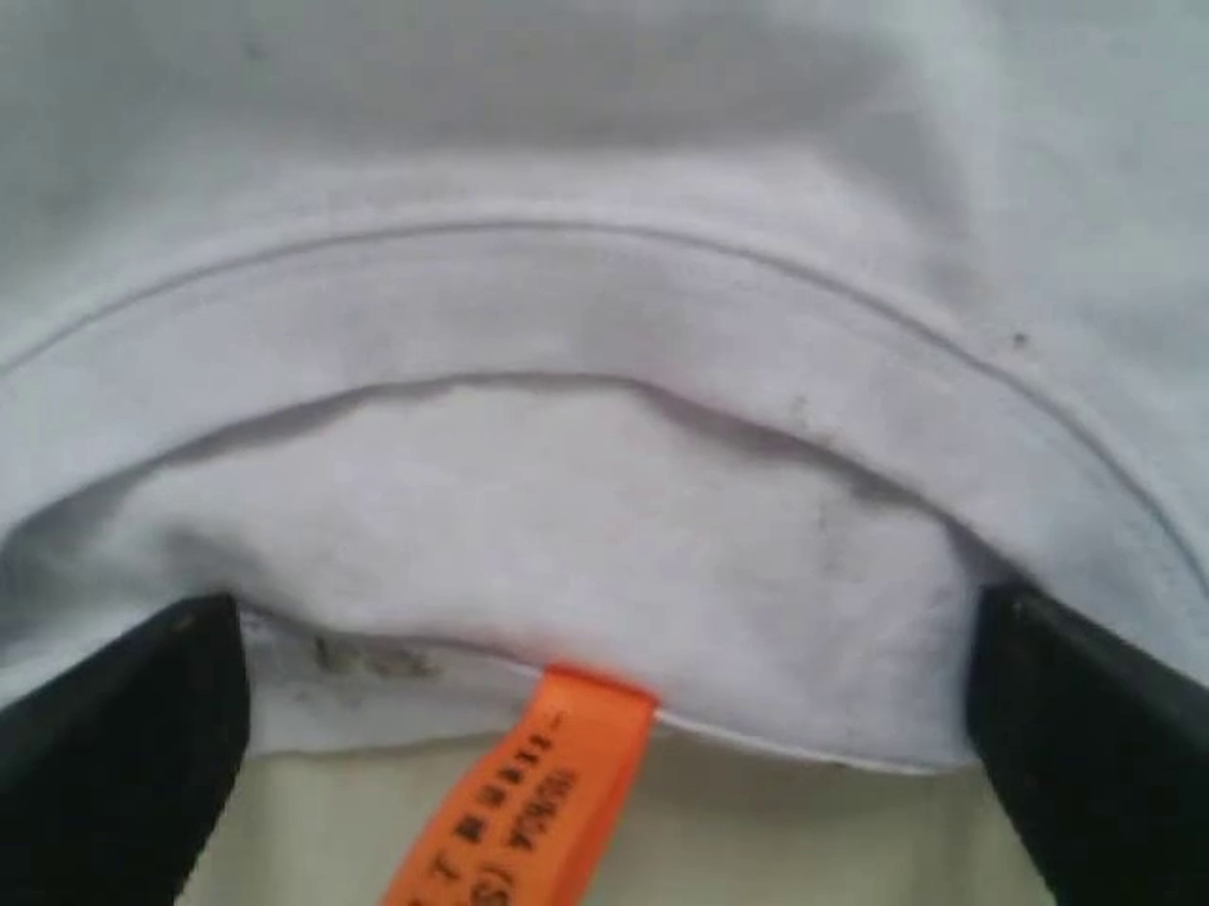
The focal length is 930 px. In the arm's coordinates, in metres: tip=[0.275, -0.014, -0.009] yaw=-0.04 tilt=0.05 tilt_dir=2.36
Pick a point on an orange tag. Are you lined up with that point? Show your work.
Orange tag: at (573, 769)
Spot straight below the gripper: (614, 658)
Gap right in the picture ≈ -0.004 m
Gap up in the picture ≈ 0.004 m
Picture right, in the arm's axes = (cos(yaw), sin(yaw)) = (cos(-0.04), sin(-0.04)) = (0.999, -0.040)
Picture up, in the arm's axes = (-sin(yaw), cos(yaw)) = (0.040, 0.999)
Move = gap right × picture right + gap up × picture up = -0.004 × (0.999, -0.040) + 0.004 × (0.040, 0.999) = (-0.004, 0.004) m
New position = tip + move = (0.275, -0.014) + (-0.004, 0.004) = (0.271, -0.010) m
Distance to move = √((-0.004)² + 0.004²) = 0.006 m
Lined up (within 0.02 m)? 0.006 < 0.02, so yes
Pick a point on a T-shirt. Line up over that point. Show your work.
T-shirt: at (662, 344)
Spot straight below the gripper: (614, 658)
Gap right in the picture ≈ 0.005 m
Gap up in the picture ≈ 0.041 m
Picture right, in the arm's axes = (cos(yaw), sin(yaw)) = (cos(-0.04), sin(-0.04)) = (0.999, -0.040)
Picture up, in the arm's axes = (-sin(yaw), cos(yaw)) = (0.040, 0.999)
Move = gap right × picture right + gap up × picture up = 0.005 × (0.999, -0.040) + 0.041 × (0.040, 0.999) = (0.007, 0.041) m
New position = tip + move = (0.275, -0.014) + (0.007, 0.041) = (0.282, 0.027) m
Distance to move = √(0.007² + 0.041²) = 0.042 m
Lined up already (within 0.02 m)? 0.042 ≥ 0.02, so no
